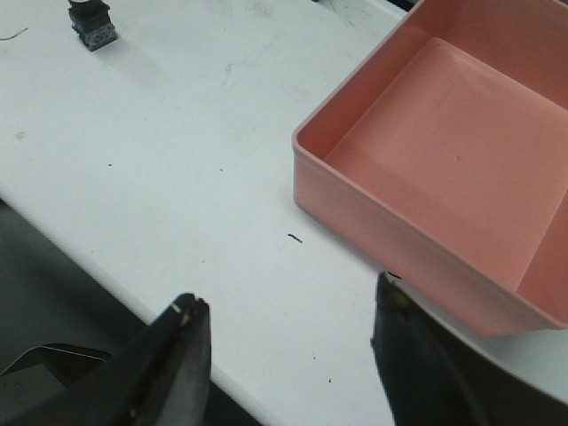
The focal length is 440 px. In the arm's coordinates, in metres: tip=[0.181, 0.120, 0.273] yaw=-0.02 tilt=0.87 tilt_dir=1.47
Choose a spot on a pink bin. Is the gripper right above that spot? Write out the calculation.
Pink bin: pixel (432, 159)
Spot straight below the gripper: (259, 405)
Gap right in the picture ≈ 0.176 m
Gap up in the picture ≈ 0.232 m
Picture right, in the arm's axes = (cos(yaw), sin(yaw)) = (cos(-0.02), sin(-0.02)) = (1.000, -0.020)
Picture up, in the arm's axes = (-sin(yaw), cos(yaw)) = (0.020, 1.000)
Move = gap right * picture right + gap up * picture up = 0.176 * (1.000, -0.020) + 0.232 * (0.020, 1.000) = (0.181, 0.228) m
New position = tip + move = (0.181, 0.120) + (0.181, 0.228) = (0.362, 0.348) m
Distance to move = sqrt(0.181^2 + 0.228^2) = 0.291 m
Lined up (within 0.02 m)? 0.291 >= 0.02, so no
